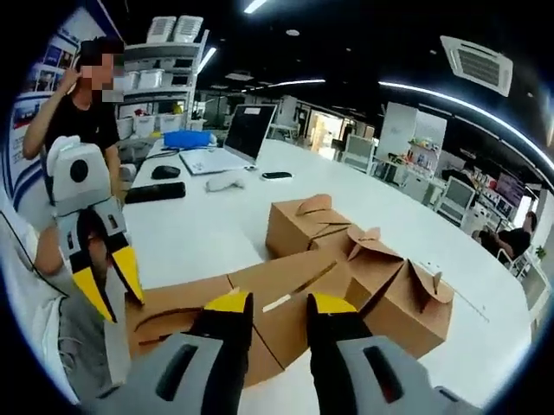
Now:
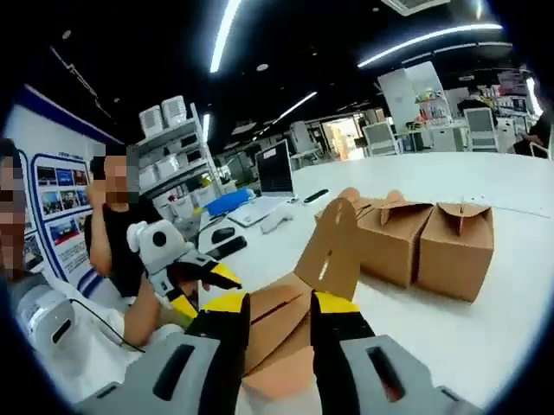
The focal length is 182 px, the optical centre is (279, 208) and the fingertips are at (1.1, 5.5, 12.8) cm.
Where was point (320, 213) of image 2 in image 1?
[281, 205]
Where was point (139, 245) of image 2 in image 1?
[54, 172]
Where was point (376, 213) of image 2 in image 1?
[346, 240]
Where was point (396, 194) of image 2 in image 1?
[375, 232]
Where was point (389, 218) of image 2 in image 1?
[358, 254]
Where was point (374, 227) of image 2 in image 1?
[339, 256]
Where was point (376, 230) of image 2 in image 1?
[341, 262]
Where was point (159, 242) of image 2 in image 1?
[78, 175]
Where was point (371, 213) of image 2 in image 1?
[338, 236]
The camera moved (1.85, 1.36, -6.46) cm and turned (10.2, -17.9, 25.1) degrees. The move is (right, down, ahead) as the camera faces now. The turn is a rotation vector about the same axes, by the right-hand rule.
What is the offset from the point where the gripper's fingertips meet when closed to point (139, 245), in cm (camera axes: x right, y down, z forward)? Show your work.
In image 1: (54, 172)
Lens distortion: too large to triangulate
Depth by eye: about 18.4 cm
Right of the camera: about -18.5 cm
Down from the camera: about 4.9 cm
Offset = (right, down, depth) - fingertips = (-18.5, 4.9, 18.4) - (1.1, 5.5, 12.8) = (-19.6, -0.6, 5.6) cm
Between the fingers? no
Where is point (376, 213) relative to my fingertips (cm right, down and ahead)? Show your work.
In image 1: (346, 240)
Lens distortion: too large to triangulate
Depth by eye: about 23.9 cm
Right of the camera: about 14.2 cm
Down from the camera: about 0.7 cm
Offset = (right, down, depth) - fingertips = (14.2, 0.7, 23.9) - (1.1, 5.5, 12.8) = (13.1, -4.8, 11.1) cm
Between the fingers? no
